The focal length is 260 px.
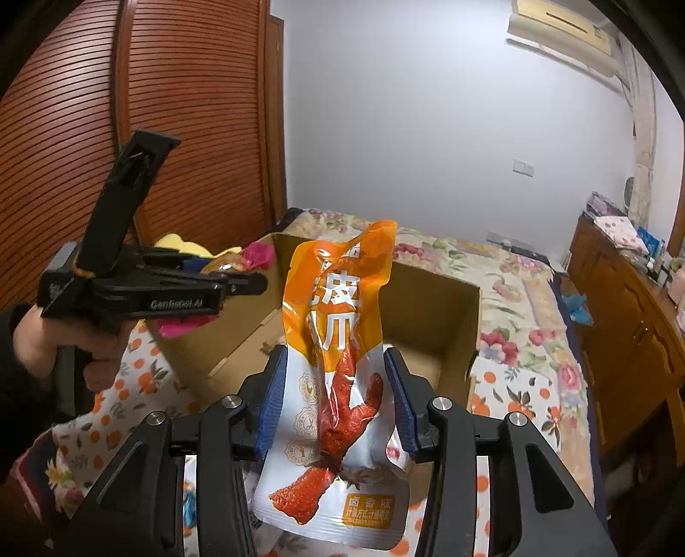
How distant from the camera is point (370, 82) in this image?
1532 millimetres

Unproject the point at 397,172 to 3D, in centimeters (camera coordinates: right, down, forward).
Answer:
(48.0, -86.6, 186.6)

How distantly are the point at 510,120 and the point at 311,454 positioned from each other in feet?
6.889

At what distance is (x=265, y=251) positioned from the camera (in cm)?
23.0

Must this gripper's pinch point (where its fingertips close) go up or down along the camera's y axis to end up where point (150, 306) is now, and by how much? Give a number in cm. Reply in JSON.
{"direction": "up", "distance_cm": 2.5}

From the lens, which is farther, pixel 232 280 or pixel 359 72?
pixel 359 72

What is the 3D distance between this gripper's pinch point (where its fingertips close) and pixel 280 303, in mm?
321

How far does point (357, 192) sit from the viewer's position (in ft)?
6.890

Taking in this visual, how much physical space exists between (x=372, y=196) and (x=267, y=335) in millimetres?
1906

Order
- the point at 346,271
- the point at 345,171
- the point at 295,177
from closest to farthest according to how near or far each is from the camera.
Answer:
1. the point at 346,271
2. the point at 345,171
3. the point at 295,177

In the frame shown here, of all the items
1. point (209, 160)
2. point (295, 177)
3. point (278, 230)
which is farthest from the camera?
point (295, 177)

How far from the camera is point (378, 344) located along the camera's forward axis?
118mm

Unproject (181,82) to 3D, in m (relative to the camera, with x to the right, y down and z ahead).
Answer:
(-0.538, -0.706, 0.595)

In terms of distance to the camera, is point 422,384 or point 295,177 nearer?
point 422,384

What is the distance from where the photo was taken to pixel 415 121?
1588 mm

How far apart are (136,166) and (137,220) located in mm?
788

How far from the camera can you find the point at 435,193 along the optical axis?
1.843m

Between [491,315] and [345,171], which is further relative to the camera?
[345,171]

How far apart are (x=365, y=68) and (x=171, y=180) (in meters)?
1.648

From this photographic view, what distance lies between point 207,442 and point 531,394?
402 mm

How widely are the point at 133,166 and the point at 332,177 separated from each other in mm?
2187

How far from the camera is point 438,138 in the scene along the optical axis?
1595mm

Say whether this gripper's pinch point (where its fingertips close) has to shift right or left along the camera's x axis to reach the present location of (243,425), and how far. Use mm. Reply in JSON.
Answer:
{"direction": "left", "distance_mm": 29}

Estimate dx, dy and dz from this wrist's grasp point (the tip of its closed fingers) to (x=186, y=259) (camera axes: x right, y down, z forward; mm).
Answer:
(-135, -59, 81)

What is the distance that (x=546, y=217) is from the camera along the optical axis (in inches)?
59.41

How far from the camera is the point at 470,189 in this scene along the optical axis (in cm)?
169.8

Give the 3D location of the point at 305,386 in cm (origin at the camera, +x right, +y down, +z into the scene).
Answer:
(-1.3, 4.6, 11.3)
